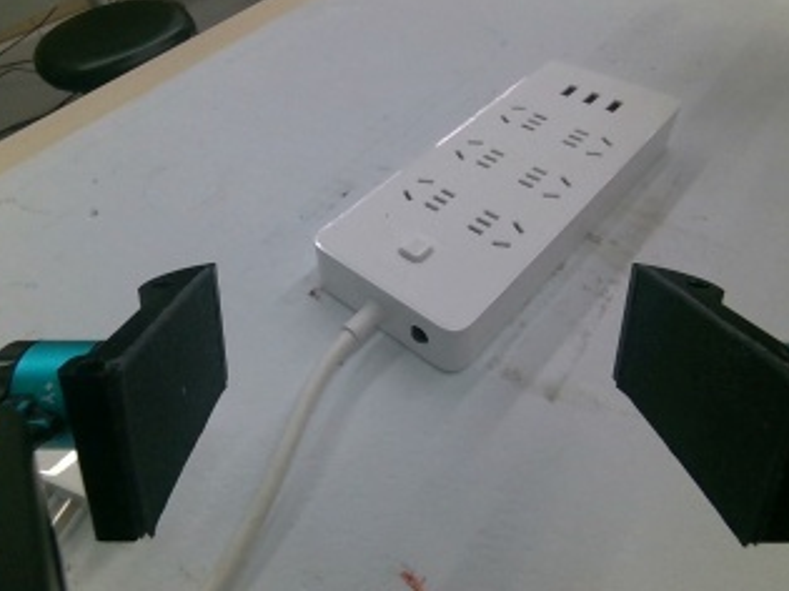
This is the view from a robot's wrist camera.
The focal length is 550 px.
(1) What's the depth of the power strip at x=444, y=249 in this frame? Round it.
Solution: Approximately 24 centimetres.
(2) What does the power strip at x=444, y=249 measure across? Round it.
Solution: Approximately 9 centimetres.
